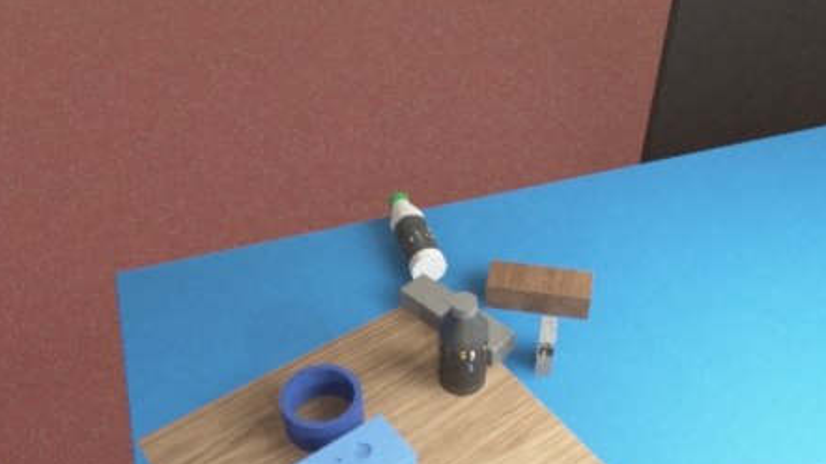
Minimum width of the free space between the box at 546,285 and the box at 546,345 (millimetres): 62
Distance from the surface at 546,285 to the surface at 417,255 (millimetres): 175
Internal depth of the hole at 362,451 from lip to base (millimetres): 5
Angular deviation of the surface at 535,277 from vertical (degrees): 90
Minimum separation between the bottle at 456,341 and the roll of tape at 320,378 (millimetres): 98
